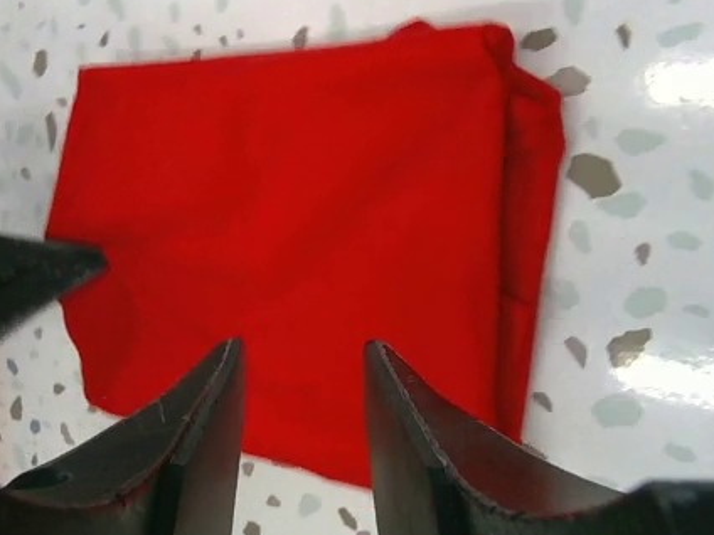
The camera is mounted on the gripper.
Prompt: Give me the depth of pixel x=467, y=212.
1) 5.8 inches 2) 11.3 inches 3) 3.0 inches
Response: 2

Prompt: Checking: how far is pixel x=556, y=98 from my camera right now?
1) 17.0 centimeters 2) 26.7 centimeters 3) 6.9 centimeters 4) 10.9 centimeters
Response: 2

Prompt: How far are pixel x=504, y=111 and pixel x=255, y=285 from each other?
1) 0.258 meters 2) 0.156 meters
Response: 2

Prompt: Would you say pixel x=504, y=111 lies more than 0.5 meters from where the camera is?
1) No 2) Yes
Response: 1

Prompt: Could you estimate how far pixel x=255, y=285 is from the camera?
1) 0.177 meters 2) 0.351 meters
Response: 2

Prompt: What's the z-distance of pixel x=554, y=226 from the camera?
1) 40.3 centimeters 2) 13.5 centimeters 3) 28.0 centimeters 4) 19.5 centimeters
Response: 3

